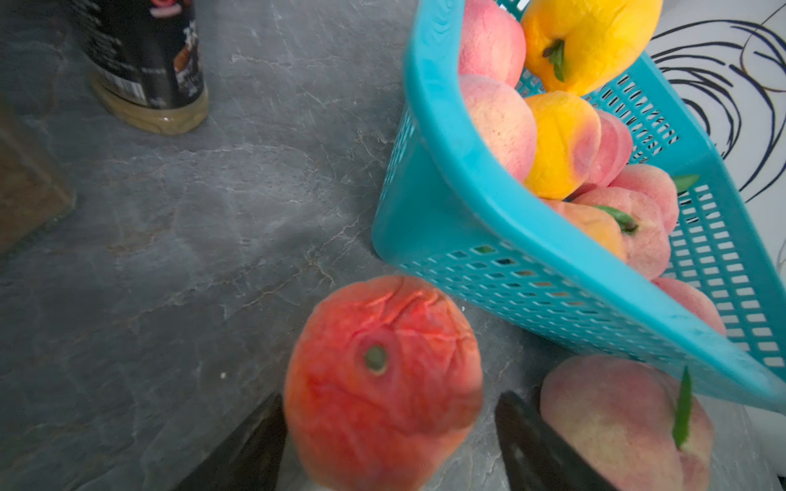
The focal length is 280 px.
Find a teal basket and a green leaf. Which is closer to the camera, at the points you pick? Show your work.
Teal basket: pixel (462, 229), depth ≈ 9.0 cm
Green leaf: pixel (680, 432), depth ≈ 13.7 cm
Compare the depths: 9.0 < 13.7
Closer to the camera: teal basket
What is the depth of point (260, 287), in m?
0.125
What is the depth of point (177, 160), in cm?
12.5
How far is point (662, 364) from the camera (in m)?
0.144
